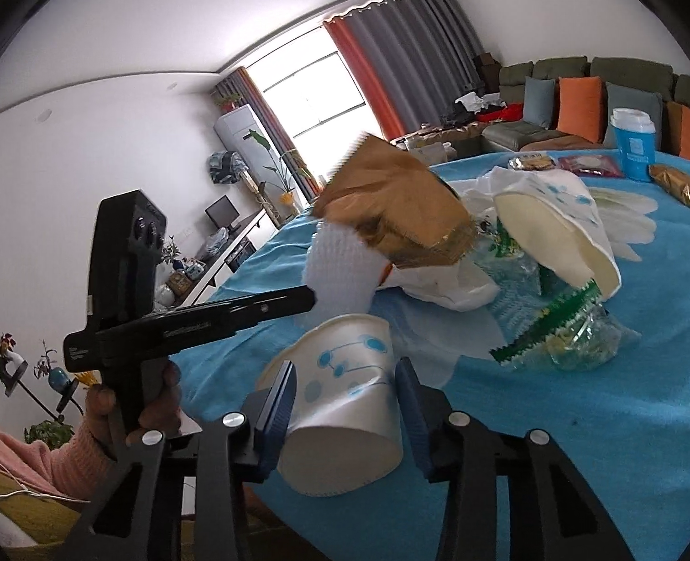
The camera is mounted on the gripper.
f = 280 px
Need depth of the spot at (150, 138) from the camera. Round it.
188 cm or so.

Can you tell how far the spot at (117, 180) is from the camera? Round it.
The spot at (117, 180) sits about 153 cm away.

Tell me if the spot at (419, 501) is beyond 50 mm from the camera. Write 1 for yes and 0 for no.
1

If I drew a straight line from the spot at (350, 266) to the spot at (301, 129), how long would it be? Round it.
Approximately 378 cm.

